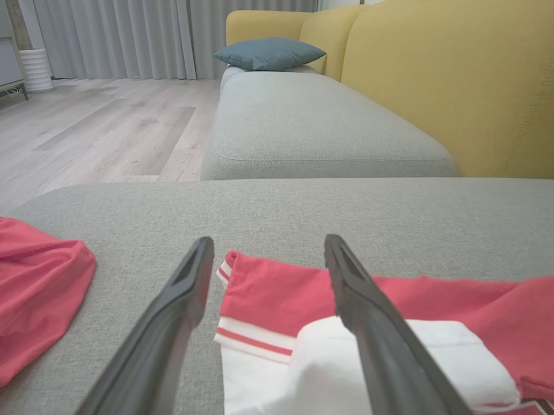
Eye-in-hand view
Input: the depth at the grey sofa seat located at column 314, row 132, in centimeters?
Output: Approximately 63.0 centimeters.
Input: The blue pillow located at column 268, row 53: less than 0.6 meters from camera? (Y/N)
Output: N.
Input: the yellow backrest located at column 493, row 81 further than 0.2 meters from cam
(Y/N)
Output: Y.
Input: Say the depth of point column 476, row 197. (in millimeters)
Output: About 367 millimeters from the camera.
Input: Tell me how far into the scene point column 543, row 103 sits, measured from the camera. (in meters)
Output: Around 0.512 meters.
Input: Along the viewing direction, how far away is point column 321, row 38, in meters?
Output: Roughly 1.800 meters from the viewpoint.
